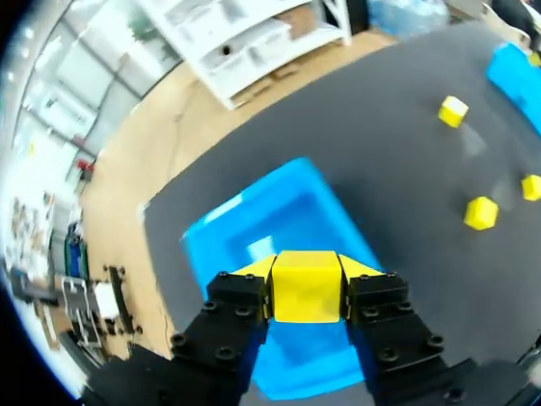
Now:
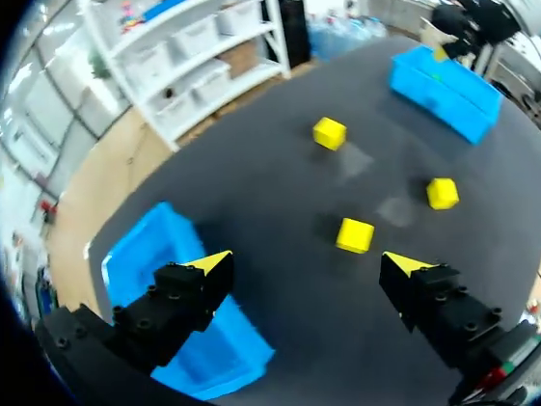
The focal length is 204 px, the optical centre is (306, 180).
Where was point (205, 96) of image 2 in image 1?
[264, 55]
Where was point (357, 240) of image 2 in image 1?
[488, 216]
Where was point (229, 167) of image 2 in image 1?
[354, 128]
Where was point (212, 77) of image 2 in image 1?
[272, 37]
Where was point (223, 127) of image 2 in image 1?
[336, 85]
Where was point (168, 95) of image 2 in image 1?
[225, 52]
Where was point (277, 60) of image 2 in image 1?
[337, 25]
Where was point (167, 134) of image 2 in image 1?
[222, 92]
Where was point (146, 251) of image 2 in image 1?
[250, 222]
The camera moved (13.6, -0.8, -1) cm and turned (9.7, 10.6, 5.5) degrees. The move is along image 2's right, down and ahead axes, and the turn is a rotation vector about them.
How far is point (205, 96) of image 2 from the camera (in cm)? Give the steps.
In image 1: (264, 55)
Lens distortion: too large to triangulate
Depth by eye ≈ 124.6 cm
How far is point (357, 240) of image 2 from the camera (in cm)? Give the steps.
In image 1: (488, 216)
Lens distortion: too large to triangulate
Depth by eye ≈ 20.9 cm
